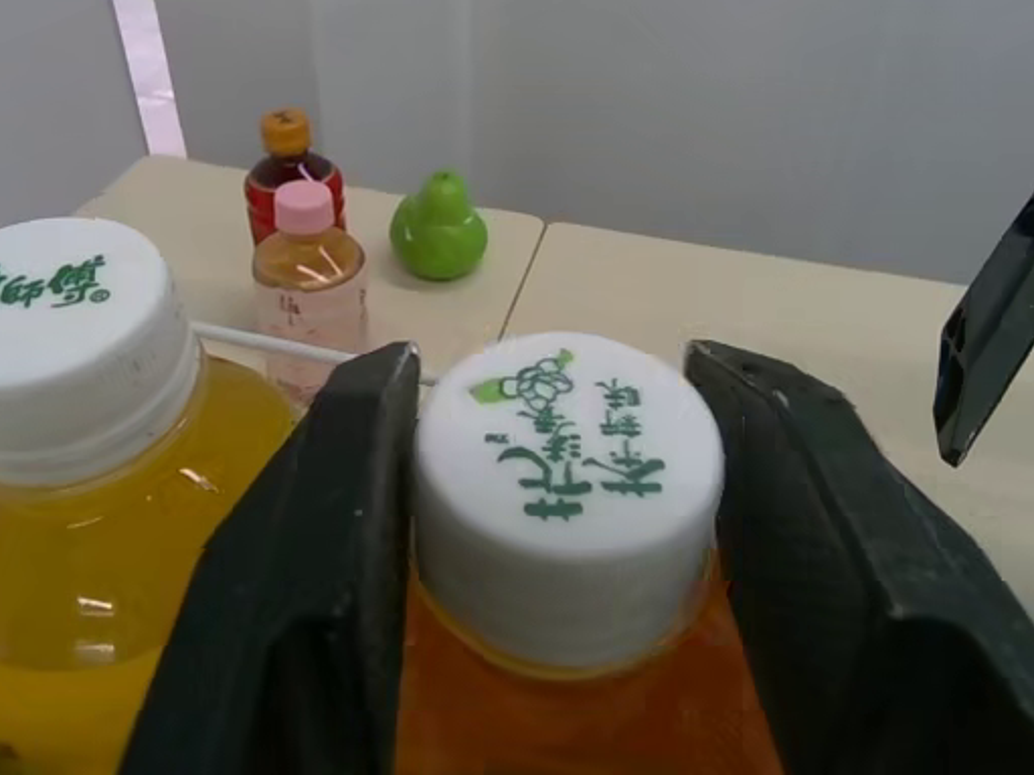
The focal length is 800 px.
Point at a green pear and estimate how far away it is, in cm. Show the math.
Pixel: (440, 231)
Opposite edges: (415, 193), (460, 276)
Apparent size = sqrt((460 - 415)**2 + (276 - 193)**2) = 94 px
Physical size ~ 6.8 cm
Distance = focal length * physical size / apparent size = 800 * 6.8 / 94 = 57.9 cm
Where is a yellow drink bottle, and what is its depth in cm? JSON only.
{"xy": [37, 490], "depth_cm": 9.3}
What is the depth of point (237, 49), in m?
0.843
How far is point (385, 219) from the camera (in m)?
0.650
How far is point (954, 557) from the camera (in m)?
0.060
